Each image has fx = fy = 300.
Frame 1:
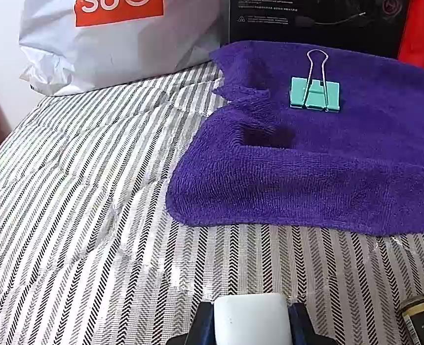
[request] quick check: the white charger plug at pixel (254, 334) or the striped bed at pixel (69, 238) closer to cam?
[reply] The white charger plug.
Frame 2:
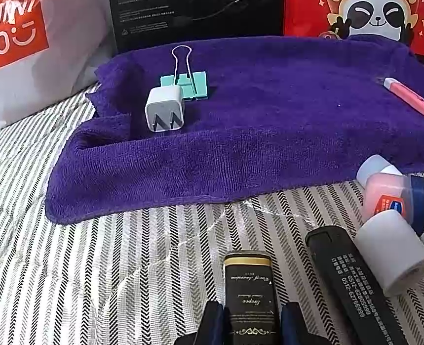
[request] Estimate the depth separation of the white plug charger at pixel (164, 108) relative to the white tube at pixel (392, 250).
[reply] 113 mm.
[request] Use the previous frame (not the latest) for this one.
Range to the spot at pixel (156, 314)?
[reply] 119 mm.
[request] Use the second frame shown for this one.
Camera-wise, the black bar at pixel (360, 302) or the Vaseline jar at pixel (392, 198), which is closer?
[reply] The black bar.
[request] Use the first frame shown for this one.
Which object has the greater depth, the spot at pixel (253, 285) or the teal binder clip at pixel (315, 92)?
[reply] The teal binder clip at pixel (315, 92).
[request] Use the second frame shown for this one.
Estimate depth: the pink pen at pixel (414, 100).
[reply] 244 mm.
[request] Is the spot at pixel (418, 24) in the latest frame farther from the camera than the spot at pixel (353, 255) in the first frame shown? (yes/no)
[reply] Yes.
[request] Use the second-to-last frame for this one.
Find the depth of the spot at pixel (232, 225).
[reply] 155 mm.
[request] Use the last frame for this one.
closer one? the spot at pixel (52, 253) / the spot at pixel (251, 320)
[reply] The spot at pixel (251, 320).
